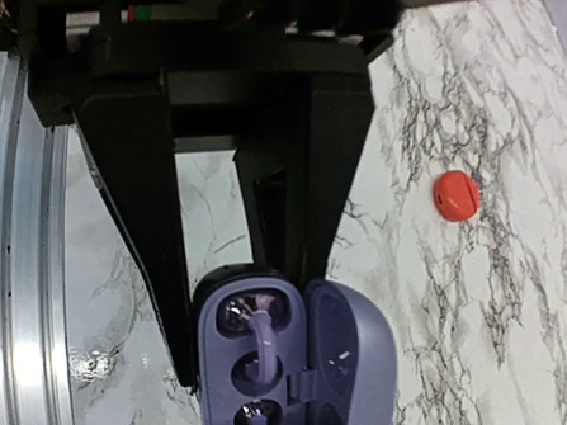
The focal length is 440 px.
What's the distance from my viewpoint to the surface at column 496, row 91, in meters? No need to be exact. Roughly 0.49 m.
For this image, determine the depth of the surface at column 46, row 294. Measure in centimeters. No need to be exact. The surface at column 46, row 294 sits about 27 cm away.
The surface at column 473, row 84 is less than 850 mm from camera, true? yes
